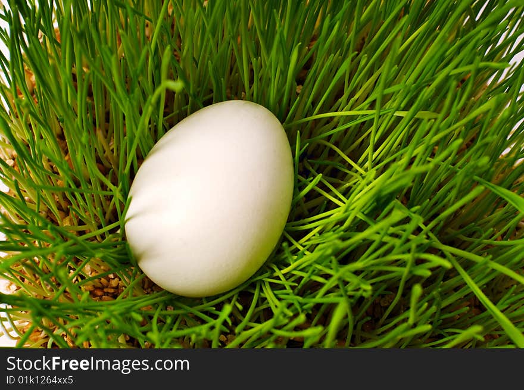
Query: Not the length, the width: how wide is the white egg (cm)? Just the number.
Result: 4.2
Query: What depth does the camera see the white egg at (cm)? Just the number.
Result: 18.4
